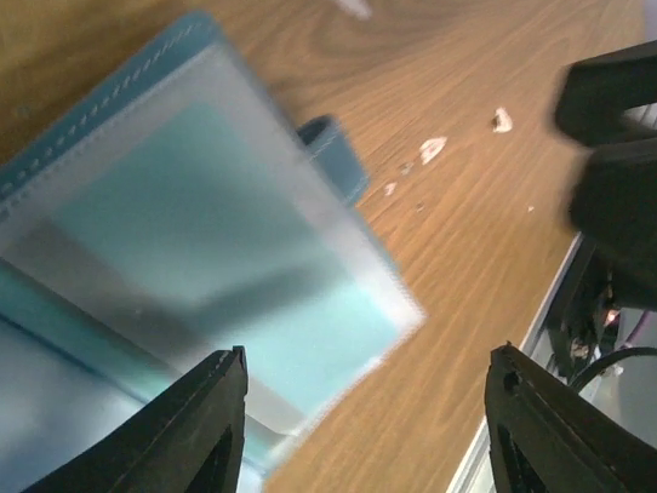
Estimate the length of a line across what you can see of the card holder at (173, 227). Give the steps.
Real size ≈ 8.1 cm
Edges: (88, 366), (335, 122)
Size in the image = √((335 − 88)² + (366 − 122)²) = 347 px
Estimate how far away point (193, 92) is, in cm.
8.9
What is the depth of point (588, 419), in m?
0.06
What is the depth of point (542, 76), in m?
0.28
